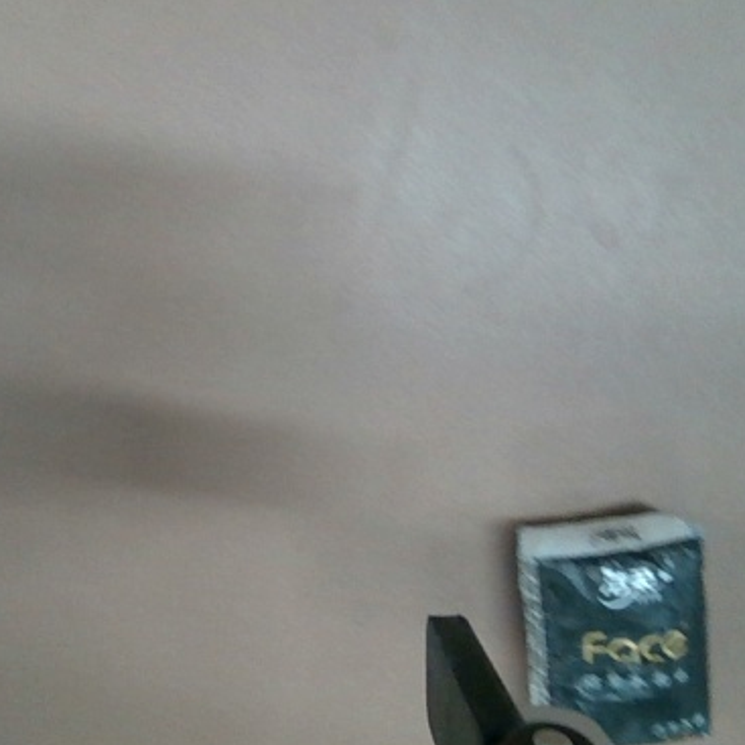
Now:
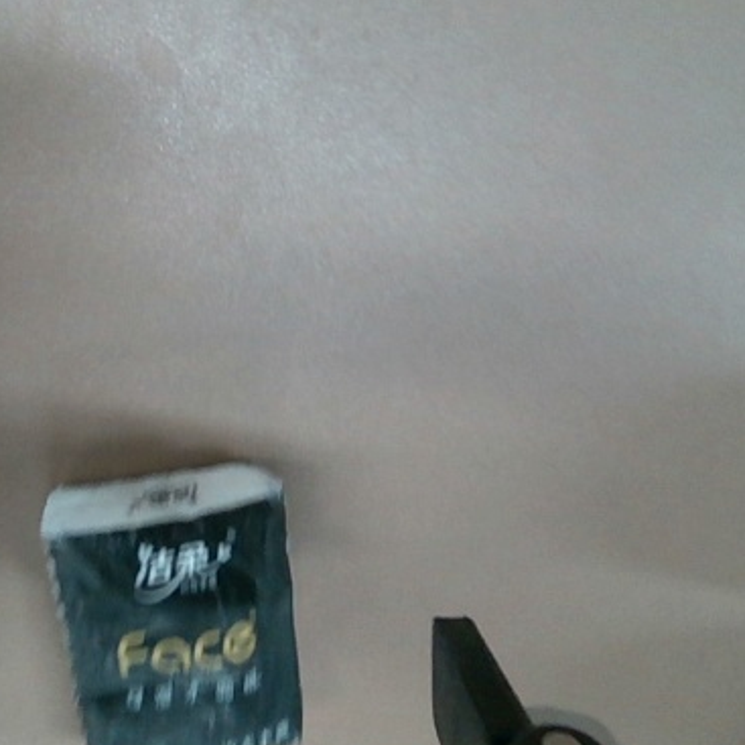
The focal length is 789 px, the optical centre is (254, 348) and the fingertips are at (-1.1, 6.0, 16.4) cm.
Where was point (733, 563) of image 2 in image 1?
out of view
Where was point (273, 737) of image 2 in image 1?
[692, 724]
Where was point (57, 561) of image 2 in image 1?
[541, 576]
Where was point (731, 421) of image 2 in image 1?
out of view
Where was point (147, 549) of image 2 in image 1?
[607, 570]
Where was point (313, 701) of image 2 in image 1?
[724, 694]
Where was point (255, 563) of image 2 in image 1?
[685, 586]
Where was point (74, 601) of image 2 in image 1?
[552, 606]
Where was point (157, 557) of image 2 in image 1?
[615, 576]
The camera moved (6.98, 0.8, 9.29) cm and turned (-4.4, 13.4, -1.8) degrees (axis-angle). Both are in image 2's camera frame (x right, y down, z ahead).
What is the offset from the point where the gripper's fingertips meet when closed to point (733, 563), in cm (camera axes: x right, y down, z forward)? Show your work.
In image 1: out of view, so can't triangulate
Depth ≈ 23.9 cm
Right of the camera ≈ 14.7 cm
Down from the camera ≈ 6.6 cm
Offset = (right, down, depth) − fingertips = (14.7, 6.6, 23.9) − (-1.1, 6.0, 16.4) = (15.8, 0.6, 7.5) cm
Would the fingertips close on that exact spot? no
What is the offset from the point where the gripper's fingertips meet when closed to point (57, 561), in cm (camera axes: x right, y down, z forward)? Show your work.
In image 1: (541, 576)
Lens distortion: small
Without the rotation = (541, 576) rotated by (4.4, -13.4, 1.8) degrees = (336, 507)
Disparity in x = 336 − 57 = 279 px
Pixels from centre = 336 − 254 = 82 px
Depth = (focal length × move right − pixels from centre × move ahead) / disparity = (789 × 6.98 − 82 × 9.29) / 279 = (5507.22 − 761.78) / 279 = 4745.44 / 279 = 17.0 cm
Right of the camera = (x − centre x) × depth / focal length = (57 − 254) × 17.0 / 789 = -4.2 cm
Down from the camera = (y − centre y) × depth / focal length = (561 − 348) × 17.0 / 789 = 4.6 cm
Offset = (right, down, depth) − fingertips = (-4.2, 4.6, 17.0) − (-1.1, 6.0, 16.4) = (-3.1, -1.4, 0.6) cm
Would the fingertips close on that exact spot? maybe
